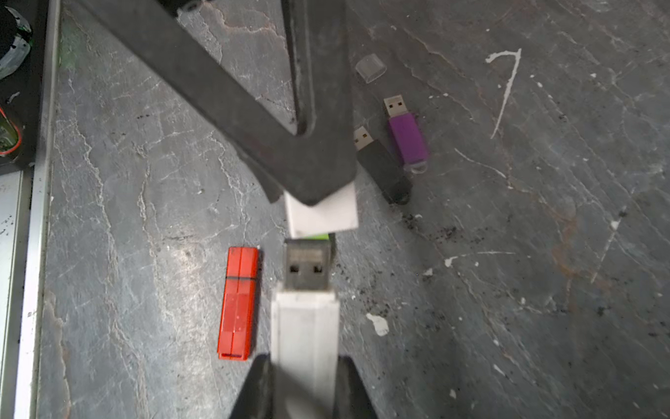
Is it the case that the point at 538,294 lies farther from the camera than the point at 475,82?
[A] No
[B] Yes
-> A
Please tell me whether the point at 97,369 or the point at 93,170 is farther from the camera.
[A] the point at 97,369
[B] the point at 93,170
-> B
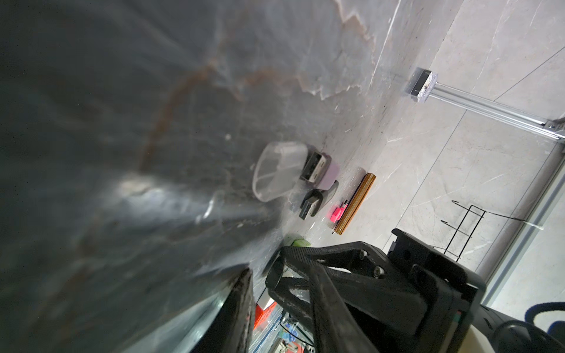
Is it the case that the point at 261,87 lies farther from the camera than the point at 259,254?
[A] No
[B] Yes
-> A
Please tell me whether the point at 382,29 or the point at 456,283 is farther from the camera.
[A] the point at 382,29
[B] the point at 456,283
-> B
